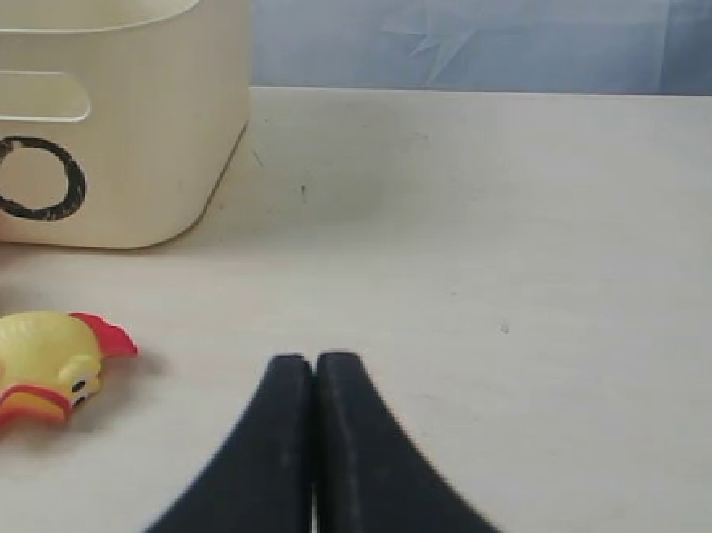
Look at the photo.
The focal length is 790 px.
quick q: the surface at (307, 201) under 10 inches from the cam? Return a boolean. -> False
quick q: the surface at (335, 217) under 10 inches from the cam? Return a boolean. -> False
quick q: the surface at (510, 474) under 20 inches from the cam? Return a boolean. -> True
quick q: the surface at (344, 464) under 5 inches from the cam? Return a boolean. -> True
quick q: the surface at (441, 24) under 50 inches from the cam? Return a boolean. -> True
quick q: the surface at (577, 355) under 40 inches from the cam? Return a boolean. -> True
